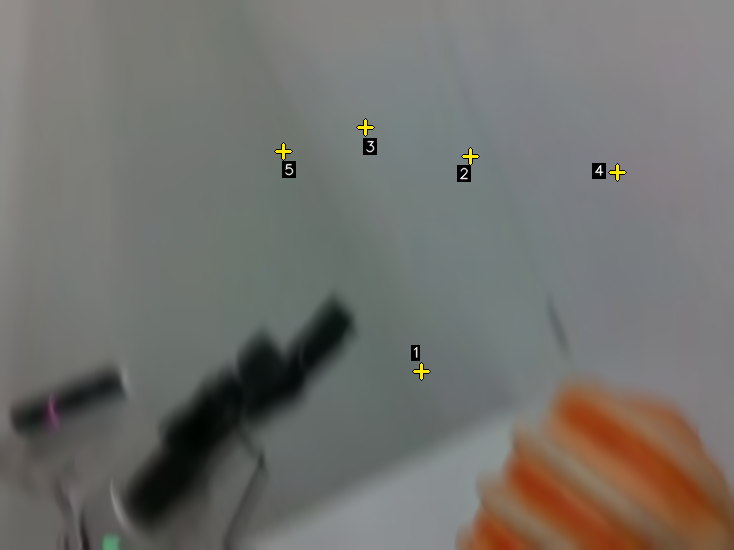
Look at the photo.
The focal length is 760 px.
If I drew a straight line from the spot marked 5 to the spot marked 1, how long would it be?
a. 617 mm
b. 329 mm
b
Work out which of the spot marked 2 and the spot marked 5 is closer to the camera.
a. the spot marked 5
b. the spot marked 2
b
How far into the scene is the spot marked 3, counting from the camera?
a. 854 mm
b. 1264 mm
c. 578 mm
a
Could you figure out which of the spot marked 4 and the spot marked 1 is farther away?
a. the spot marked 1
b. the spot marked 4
a
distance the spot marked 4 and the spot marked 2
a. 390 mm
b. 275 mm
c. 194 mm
c
